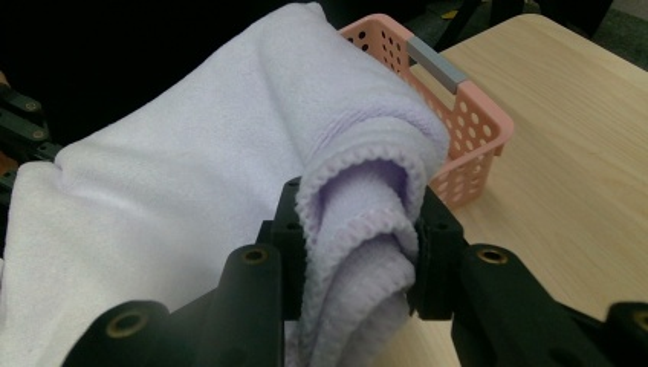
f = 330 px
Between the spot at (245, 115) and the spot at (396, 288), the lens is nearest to the spot at (396, 288).
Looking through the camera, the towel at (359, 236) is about three inches away.
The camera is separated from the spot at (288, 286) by three inches.
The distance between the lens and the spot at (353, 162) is three inches.
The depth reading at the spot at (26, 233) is five inches.
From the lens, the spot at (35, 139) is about eight inches away.
